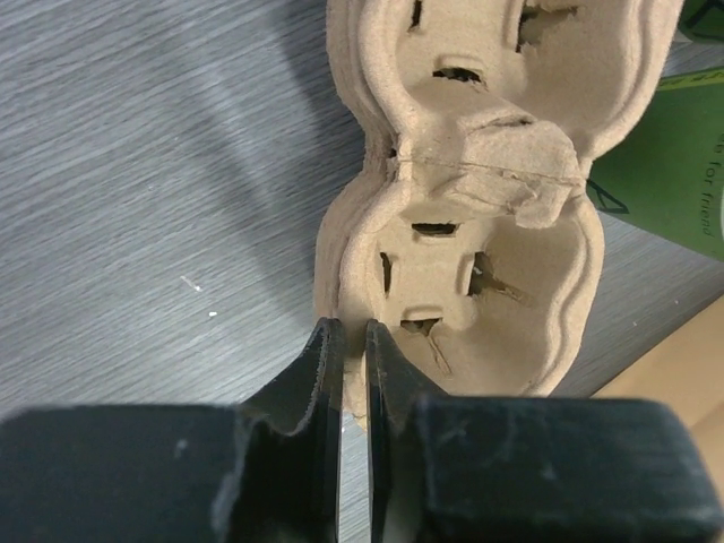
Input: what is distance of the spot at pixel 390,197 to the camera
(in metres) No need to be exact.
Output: 0.14
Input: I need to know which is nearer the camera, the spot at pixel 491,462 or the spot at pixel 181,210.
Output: spot at pixel 491,462
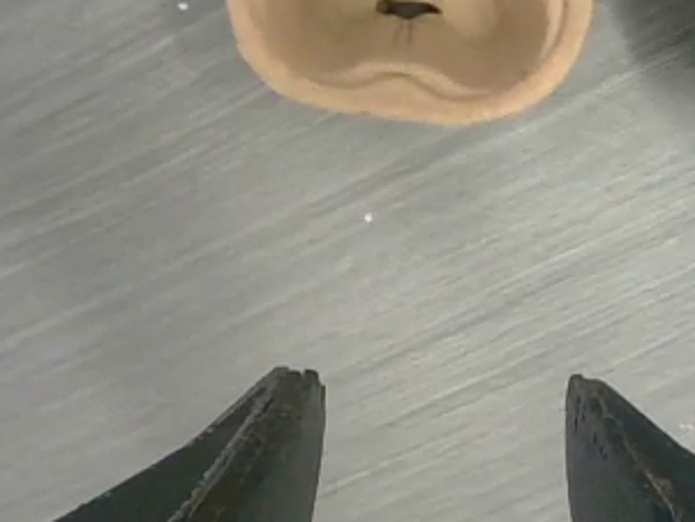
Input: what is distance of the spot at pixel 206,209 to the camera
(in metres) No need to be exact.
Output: 0.36
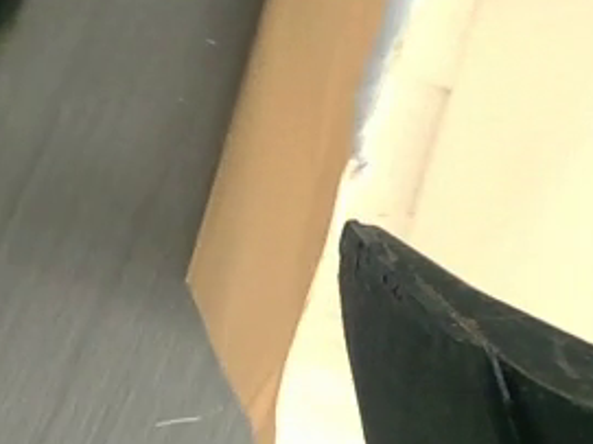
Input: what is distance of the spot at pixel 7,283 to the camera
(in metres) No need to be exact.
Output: 0.44
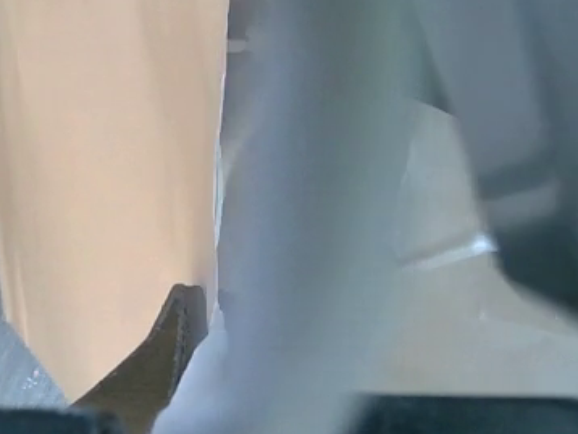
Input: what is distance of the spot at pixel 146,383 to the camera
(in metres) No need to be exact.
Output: 0.09
